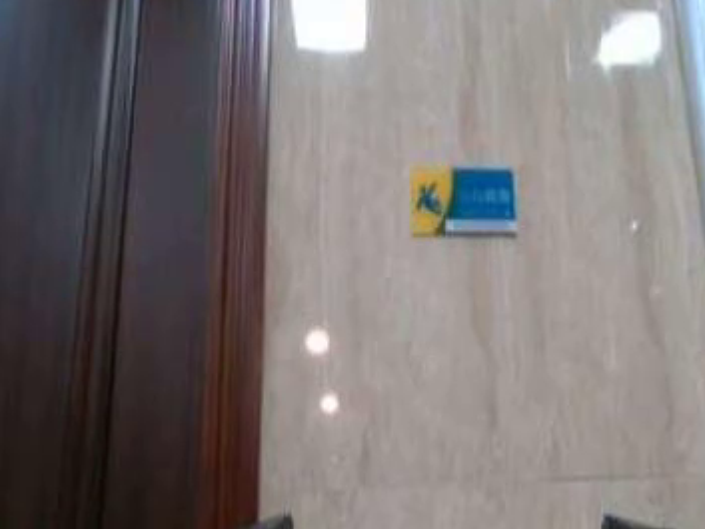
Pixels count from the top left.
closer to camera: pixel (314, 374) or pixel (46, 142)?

Pixel (314, 374)

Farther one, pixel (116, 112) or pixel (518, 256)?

Pixel (116, 112)

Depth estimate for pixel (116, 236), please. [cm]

82 centimeters

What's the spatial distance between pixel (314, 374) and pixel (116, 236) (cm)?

32 centimeters

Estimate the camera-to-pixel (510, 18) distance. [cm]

79 centimeters

